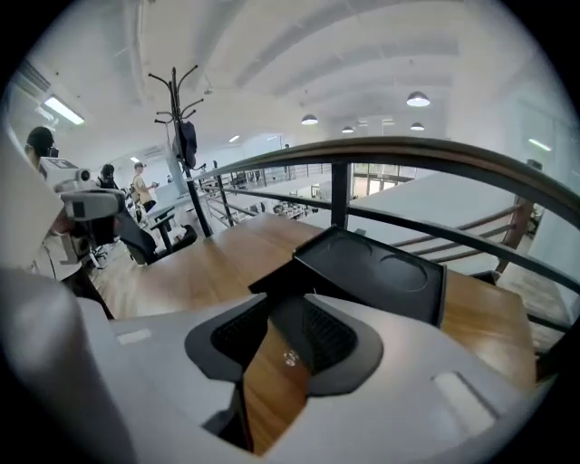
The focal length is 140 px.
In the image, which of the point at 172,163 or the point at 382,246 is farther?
the point at 172,163

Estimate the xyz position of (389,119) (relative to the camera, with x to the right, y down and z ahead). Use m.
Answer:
(3.405, -3.741, 3.269)

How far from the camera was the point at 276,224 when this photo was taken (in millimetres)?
567

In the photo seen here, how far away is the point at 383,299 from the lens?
0.513ft

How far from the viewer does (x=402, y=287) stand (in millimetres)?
162

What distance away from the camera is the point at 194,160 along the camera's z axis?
27.24 inches

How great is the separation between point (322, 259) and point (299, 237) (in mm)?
214

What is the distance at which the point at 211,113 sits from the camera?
3.122m

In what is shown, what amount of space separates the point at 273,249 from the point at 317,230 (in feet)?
0.588

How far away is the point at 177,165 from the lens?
25.29 inches

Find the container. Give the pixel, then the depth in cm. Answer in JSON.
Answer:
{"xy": [372, 271], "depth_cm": 20.3}

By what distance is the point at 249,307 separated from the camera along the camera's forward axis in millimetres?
75

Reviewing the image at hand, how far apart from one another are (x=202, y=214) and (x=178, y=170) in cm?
32.3

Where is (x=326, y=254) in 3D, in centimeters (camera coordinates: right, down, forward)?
(7.3, 4.9, 25.9)

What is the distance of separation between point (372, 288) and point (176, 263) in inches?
21.47

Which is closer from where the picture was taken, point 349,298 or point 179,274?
point 349,298

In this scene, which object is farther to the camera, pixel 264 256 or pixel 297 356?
pixel 264 256

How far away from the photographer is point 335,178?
462 mm
